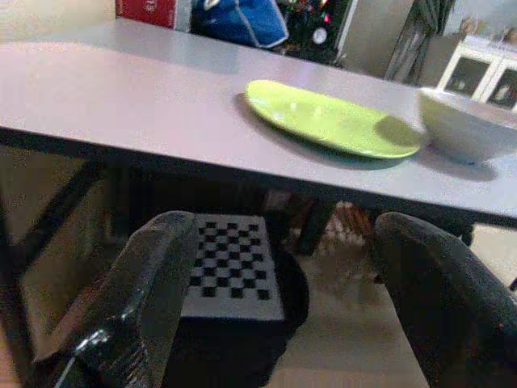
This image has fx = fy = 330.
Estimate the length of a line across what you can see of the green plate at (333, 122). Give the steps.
Real span: about 21.2 cm
Edge pixels: (247, 98), (419, 147)
Span in the image = sqrt((419 - 247)^2 + (147 - 98)^2) = 179 px
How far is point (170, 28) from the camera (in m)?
0.903
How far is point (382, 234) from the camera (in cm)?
9.6
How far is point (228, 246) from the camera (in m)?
0.903
